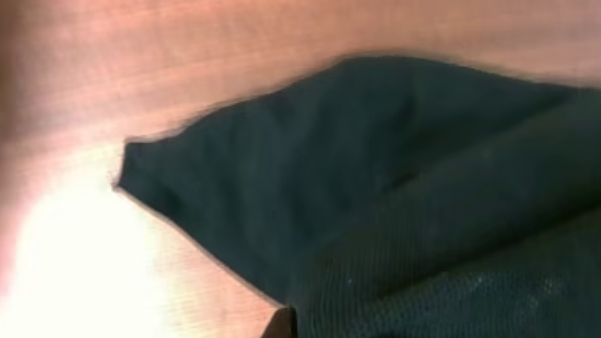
Please tell me the depth of the spot at column 314, row 199 as seen from the camera. (Unit: inches) Round it. Return JSON.
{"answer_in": 12}
Report the depth value at the spot at column 503, row 80. (Unit: inches) Round it. Return JSON.
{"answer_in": 12}
For this image, is the spot at column 514, row 64 less than 7 inches away from the camera? Return JSON.
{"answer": false}
What distance separates the spot at column 62, row 229 from the camera (inches)? Round it. Return JSON.
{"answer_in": 12}
how far is the spot at column 120, row 86 from the spot at column 314, row 199 in real life
(Unit: inches) Round it. Return JSON.
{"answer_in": 5}
Any idea how far the spot at column 73, row 307 is from the spot at column 62, row 229 (inches)? Round it. Return JSON.
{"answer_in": 2}
how far away is the spot at column 73, row 307 from the camera in this shot
(Unit: inches) Round it. Return JSON.
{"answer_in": 12}
Camera distance of the spot at column 355, row 149 (inches)? Round it. Return JSON.
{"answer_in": 12}
